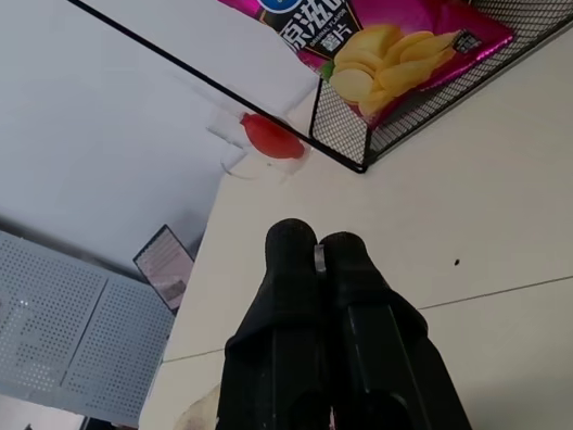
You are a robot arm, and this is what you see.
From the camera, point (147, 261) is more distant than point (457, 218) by 929 millimeters.
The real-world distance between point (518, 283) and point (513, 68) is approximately 155 millimeters.
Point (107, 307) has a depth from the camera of 1493 millimeters.
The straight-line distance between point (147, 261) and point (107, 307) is 427 millimeters.
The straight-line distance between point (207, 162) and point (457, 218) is 660 millimeters.
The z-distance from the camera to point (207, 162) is 866 millimeters.
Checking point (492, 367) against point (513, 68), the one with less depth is point (492, 367).
